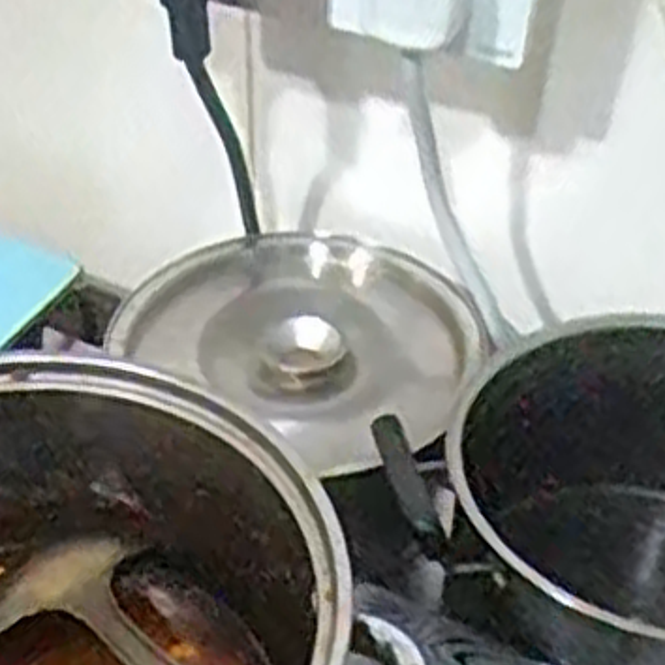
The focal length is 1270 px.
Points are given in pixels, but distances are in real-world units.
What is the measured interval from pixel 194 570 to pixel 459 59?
0.774 feet

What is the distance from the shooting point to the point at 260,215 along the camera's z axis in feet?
2.309

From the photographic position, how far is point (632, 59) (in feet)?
1.947

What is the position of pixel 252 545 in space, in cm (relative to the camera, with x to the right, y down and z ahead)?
(-3.1, 8.2, 48.7)

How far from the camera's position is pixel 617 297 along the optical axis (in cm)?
66.2

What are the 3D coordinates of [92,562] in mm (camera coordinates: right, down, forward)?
(-89, 85, 461)

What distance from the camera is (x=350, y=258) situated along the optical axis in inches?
24.46

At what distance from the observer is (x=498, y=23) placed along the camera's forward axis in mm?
532

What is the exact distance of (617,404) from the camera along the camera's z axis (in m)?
0.559

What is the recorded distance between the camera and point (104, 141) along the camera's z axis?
3.501 feet

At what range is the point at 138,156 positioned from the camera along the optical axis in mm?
1101

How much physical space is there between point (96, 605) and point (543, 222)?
30.4 cm

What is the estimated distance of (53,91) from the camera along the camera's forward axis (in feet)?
3.231

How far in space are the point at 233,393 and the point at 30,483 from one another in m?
0.139

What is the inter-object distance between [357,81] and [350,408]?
158 millimetres

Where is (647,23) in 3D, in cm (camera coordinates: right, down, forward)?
(13.4, -13.2, 58.5)

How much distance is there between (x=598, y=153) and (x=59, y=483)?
0.294m

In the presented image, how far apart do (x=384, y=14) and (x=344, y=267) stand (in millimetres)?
132
